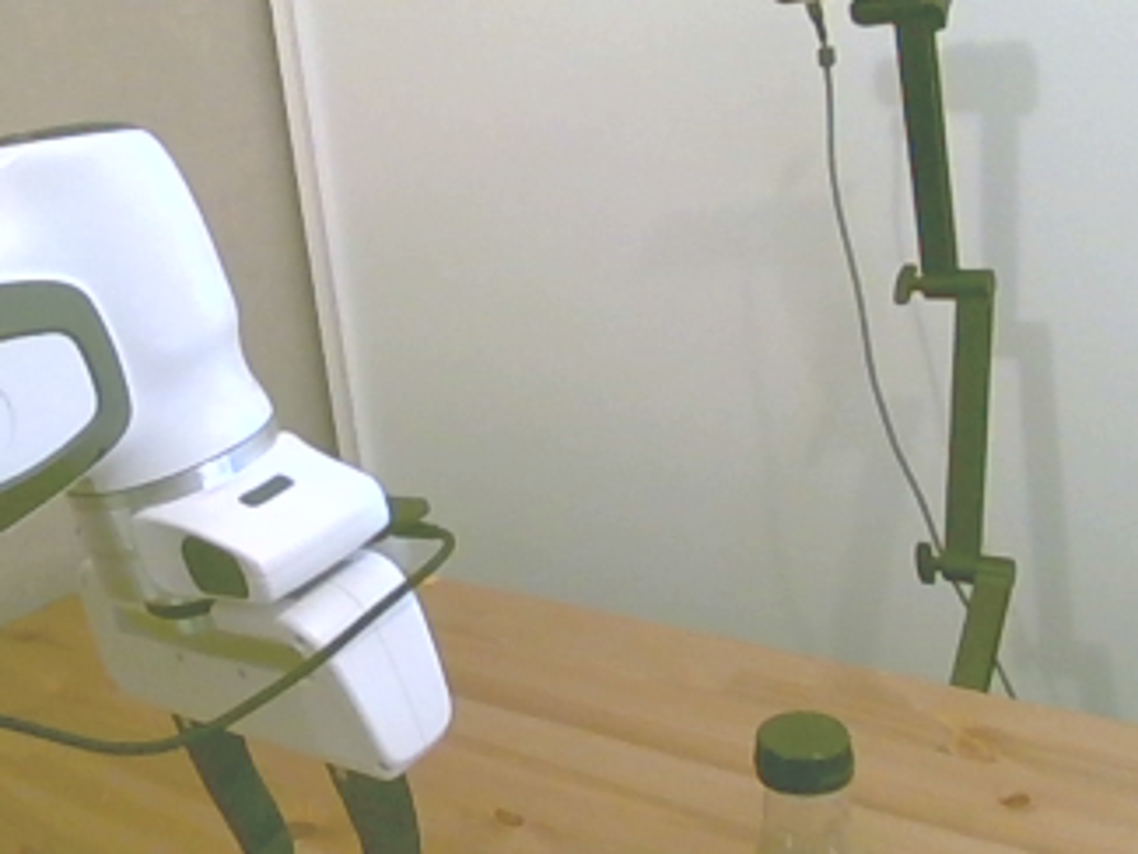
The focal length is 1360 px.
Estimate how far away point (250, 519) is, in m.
0.487
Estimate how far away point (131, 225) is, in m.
0.485
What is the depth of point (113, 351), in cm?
47.0
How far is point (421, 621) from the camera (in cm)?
49.9
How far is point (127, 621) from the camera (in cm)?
59.9
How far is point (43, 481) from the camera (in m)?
0.453
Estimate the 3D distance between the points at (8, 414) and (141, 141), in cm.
11.6
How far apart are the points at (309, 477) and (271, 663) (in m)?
0.074
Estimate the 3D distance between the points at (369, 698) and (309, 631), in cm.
3.2
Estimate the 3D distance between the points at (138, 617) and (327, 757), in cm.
11.2
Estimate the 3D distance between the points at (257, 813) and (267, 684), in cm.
11.7
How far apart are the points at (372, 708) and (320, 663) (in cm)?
2.7
